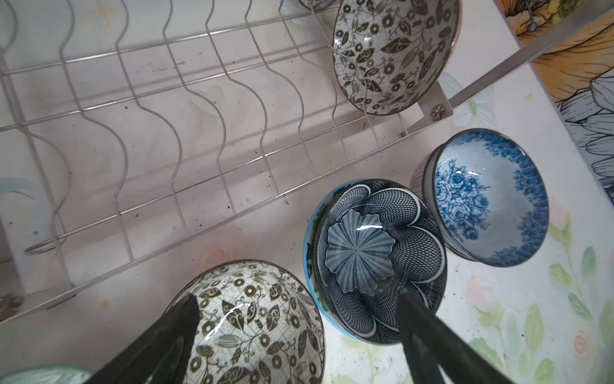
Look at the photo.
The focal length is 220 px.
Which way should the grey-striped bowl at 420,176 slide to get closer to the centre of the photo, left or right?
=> left
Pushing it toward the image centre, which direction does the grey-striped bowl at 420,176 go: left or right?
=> left
